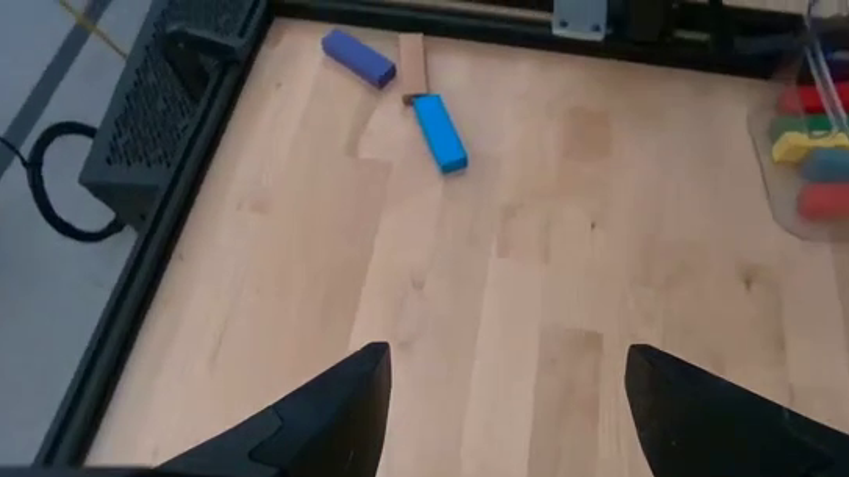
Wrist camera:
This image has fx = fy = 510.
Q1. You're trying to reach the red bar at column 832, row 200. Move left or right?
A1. right

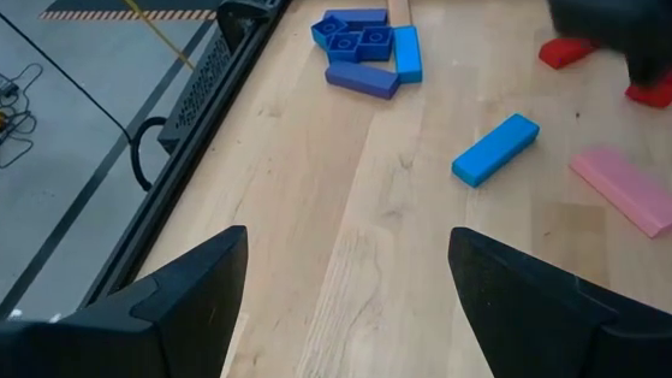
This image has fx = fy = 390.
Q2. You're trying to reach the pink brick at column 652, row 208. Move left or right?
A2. right

